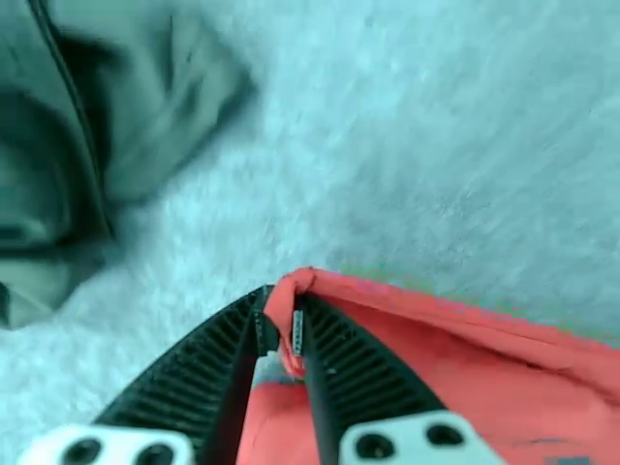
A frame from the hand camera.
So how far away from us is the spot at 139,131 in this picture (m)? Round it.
0.15 metres
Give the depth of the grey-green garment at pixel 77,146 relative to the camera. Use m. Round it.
0.14 metres
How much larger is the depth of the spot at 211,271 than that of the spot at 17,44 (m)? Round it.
0.05 metres
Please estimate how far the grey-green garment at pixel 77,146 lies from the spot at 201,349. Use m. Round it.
0.08 metres
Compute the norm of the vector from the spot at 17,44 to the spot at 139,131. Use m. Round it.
0.04 metres
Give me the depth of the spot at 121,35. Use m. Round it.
0.13 metres
